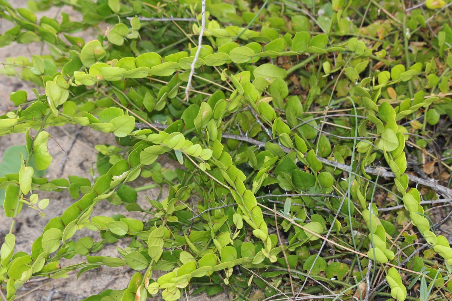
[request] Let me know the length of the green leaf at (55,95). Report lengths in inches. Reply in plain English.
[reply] That's around 1.3 in.
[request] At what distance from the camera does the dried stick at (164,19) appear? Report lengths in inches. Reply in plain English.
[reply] Maybe 26.4 in.
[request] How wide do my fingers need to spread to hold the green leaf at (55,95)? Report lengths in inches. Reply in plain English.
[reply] I'd put it at 0.8 in.
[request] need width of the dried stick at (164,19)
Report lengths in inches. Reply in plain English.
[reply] Just about 0.2 in.
